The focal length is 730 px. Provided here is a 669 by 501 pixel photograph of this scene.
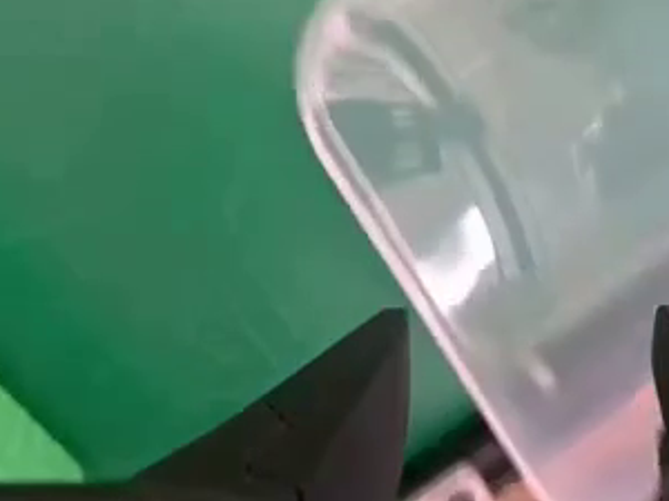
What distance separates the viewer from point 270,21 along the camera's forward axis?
0.201 meters

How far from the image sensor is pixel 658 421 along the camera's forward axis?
24.8 centimetres

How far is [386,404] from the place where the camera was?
86mm

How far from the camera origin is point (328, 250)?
22.0 centimetres

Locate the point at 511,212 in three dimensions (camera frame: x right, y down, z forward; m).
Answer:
(0.057, -0.012, 0.223)

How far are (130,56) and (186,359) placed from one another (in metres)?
0.087

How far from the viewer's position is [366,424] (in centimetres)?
7.8

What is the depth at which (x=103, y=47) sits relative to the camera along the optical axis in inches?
7.81

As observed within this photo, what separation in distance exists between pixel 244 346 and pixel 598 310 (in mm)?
116

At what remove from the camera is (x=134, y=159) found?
0.206 meters

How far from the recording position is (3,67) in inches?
7.75

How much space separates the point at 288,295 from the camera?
22.1 centimetres

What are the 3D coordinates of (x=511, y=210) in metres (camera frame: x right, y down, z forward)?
(0.057, -0.013, 0.223)

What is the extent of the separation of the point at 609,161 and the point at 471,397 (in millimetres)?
90

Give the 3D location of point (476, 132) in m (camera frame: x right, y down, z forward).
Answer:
(0.044, -0.036, 0.216)

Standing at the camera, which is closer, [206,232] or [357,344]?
[357,344]

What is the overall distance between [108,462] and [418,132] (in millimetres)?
132

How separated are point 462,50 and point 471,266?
0.221 feet

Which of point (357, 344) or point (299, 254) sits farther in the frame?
point (299, 254)

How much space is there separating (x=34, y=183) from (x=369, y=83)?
0.306 ft

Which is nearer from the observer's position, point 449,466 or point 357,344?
point 357,344
